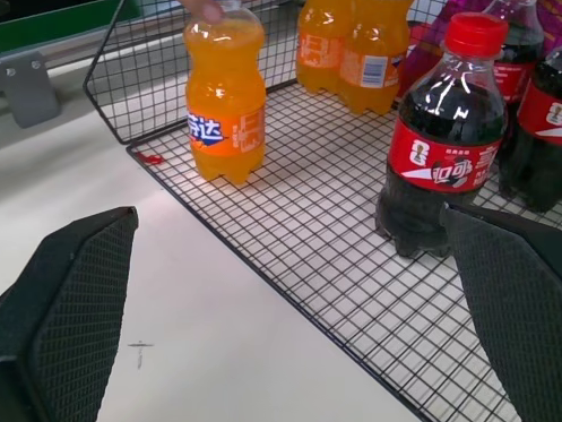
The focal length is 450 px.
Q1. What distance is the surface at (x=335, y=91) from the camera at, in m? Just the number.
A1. 0.496

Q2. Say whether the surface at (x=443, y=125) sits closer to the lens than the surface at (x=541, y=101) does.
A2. Yes

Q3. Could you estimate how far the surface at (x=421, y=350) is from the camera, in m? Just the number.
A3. 0.277

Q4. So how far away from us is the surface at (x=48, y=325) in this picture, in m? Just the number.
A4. 0.060

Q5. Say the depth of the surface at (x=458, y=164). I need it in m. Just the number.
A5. 0.268

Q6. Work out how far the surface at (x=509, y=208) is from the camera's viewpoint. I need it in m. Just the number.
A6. 0.371

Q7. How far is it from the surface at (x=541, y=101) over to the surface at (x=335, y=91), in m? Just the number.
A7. 0.223

